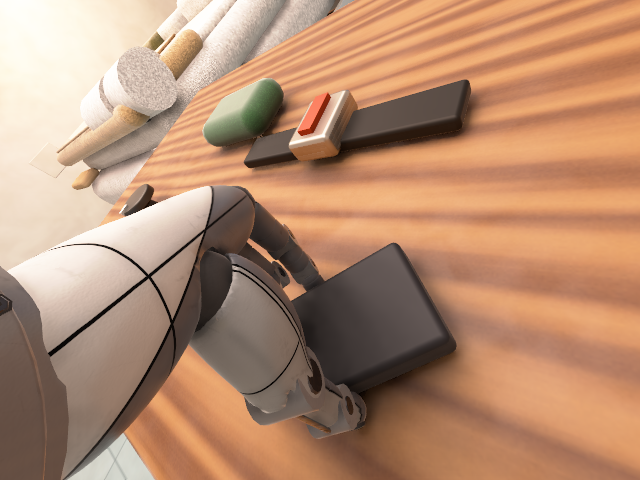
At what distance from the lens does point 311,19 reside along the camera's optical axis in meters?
2.012

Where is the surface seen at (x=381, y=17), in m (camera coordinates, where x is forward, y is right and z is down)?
(0.401, 0.085, -0.307)

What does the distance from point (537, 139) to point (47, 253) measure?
0.235 m

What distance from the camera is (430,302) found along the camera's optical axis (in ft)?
0.475

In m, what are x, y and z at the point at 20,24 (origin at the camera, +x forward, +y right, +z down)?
(2.926, -3.014, -2.169)

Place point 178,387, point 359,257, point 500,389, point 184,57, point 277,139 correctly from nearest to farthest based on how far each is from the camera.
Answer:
point 500,389
point 359,257
point 178,387
point 277,139
point 184,57

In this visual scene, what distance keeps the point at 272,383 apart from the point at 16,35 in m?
4.630

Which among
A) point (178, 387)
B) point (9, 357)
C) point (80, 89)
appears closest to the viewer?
point (9, 357)

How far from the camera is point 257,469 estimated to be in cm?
17.1

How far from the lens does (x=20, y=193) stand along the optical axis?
2.983 metres

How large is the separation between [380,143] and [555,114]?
11.9 centimetres

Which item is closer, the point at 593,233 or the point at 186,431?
the point at 593,233

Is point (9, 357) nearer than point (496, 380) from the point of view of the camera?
Yes

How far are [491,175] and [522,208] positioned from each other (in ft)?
0.104

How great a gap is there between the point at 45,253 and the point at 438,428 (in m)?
0.158

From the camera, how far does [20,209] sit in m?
2.989

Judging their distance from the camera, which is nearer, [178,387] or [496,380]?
[496,380]

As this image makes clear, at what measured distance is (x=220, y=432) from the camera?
0.198 m

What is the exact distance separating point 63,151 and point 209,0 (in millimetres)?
1533

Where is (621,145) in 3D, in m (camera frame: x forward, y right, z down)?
(0.152, 0.157, -0.049)

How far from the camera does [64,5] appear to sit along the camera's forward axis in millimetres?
3167

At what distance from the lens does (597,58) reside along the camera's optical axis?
185 millimetres

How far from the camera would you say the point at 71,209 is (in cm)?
329.5
